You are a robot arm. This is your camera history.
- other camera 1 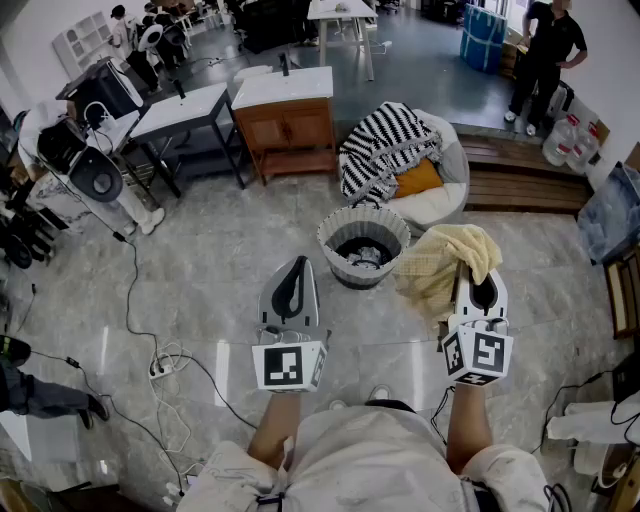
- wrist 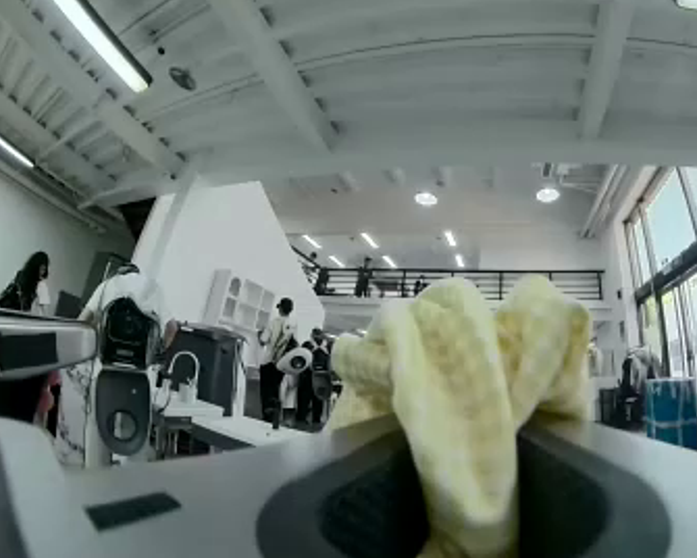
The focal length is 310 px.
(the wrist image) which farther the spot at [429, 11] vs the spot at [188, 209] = The spot at [188, 209].
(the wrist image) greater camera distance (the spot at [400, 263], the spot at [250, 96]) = The spot at [400, 263].
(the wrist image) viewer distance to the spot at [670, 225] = 3.20 m.
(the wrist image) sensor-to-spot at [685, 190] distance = 2.61 m.
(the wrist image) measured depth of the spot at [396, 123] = 2.21 m.
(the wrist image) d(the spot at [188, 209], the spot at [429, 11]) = 2.79 m.
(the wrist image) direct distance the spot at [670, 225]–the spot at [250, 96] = 5.96 m.
